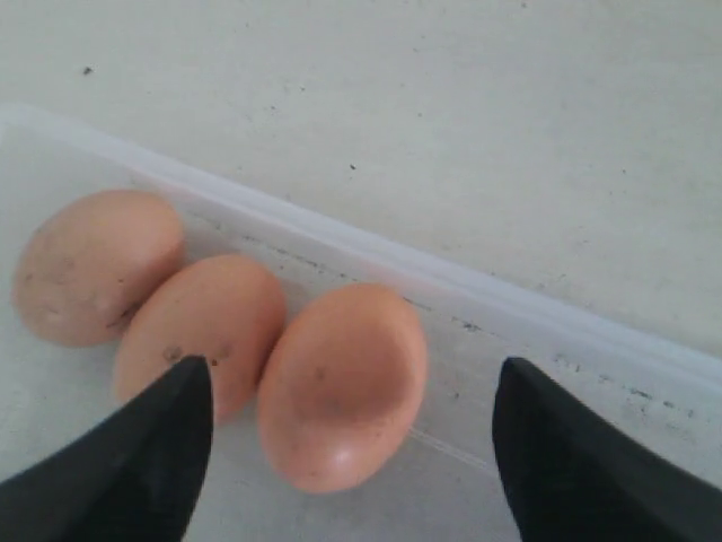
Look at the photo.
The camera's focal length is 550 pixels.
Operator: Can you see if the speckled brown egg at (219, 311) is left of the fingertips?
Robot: yes
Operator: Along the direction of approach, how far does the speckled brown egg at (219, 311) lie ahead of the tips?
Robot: approximately 38 mm
